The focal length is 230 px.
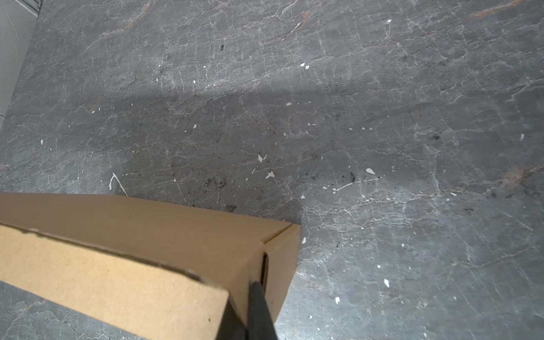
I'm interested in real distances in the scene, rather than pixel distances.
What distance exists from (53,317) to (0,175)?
29.4cm

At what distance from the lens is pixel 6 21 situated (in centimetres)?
46.1

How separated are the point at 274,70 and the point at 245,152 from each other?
0.376 ft

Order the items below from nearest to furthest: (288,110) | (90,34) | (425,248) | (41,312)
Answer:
1. (425,248)
2. (288,110)
3. (41,312)
4. (90,34)

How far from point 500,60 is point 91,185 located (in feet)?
1.82

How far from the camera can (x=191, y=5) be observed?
1.201 feet

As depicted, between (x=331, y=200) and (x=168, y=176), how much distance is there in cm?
22.3

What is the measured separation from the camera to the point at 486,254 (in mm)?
235

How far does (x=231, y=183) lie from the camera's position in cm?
29.5

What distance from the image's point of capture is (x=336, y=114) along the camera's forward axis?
0.936 ft

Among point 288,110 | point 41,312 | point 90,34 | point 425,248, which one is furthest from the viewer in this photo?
point 90,34

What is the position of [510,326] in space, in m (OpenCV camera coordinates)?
(0.204, 0.125, 0.223)

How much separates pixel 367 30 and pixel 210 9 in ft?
0.79

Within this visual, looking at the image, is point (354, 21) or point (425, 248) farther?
point (354, 21)

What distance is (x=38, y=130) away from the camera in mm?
394

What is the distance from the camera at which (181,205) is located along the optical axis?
11.29 inches

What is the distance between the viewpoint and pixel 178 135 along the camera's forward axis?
1.067 feet

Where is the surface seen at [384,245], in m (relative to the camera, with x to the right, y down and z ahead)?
(0.115, 0.072, 0.251)

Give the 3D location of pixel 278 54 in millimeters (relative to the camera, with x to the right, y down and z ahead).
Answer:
(8, -151, 316)

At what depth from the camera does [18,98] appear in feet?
1.39

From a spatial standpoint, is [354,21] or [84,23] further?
[84,23]

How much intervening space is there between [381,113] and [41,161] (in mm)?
557

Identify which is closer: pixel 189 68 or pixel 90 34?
pixel 189 68
